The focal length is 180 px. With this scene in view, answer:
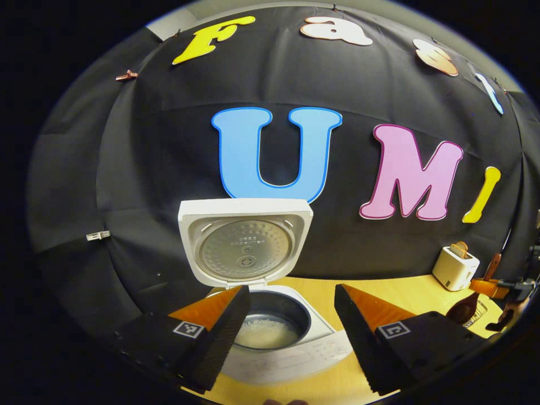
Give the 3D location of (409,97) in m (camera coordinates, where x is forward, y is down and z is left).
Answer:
(0.308, -0.353, -0.380)

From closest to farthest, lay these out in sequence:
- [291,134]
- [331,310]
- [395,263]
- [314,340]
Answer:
[314,340], [291,134], [331,310], [395,263]

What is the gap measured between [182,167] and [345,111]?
48.9 cm

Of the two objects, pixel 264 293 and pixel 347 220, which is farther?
pixel 347 220

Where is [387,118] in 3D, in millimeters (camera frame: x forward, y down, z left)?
(351, -259, -300)

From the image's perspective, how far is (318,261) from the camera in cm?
55.5

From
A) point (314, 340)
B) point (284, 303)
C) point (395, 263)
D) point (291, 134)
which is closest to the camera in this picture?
point (314, 340)

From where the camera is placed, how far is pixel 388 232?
470 mm

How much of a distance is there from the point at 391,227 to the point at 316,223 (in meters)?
0.247

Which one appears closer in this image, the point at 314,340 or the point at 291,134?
the point at 314,340

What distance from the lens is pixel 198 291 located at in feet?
2.129

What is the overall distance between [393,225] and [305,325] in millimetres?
416

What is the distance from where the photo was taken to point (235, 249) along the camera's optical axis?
1.101ft

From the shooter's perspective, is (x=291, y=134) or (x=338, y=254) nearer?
(x=291, y=134)

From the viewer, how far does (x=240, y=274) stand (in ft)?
1.241

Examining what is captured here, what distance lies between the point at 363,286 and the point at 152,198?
0.864 meters

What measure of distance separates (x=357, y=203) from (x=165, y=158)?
0.605m

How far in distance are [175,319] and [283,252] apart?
1.078 feet

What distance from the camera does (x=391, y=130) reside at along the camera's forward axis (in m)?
0.356

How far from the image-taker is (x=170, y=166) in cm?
50.2

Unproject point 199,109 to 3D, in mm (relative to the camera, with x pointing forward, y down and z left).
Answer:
(426, -299, 211)

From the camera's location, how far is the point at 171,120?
447 mm

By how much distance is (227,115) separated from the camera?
0.419 meters
